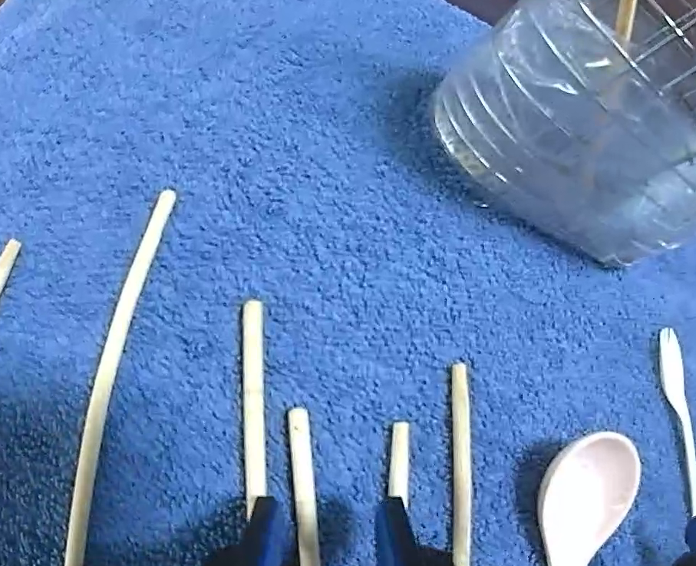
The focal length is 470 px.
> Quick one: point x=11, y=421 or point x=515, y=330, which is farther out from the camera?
point x=515, y=330
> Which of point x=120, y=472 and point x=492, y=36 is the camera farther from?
point x=492, y=36
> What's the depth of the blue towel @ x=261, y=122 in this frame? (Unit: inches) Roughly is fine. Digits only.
7
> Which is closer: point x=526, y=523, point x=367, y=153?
point x=526, y=523
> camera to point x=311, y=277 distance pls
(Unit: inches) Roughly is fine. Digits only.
6
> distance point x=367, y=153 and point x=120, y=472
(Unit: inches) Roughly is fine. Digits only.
6
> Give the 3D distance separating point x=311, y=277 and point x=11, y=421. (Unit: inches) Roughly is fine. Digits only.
4
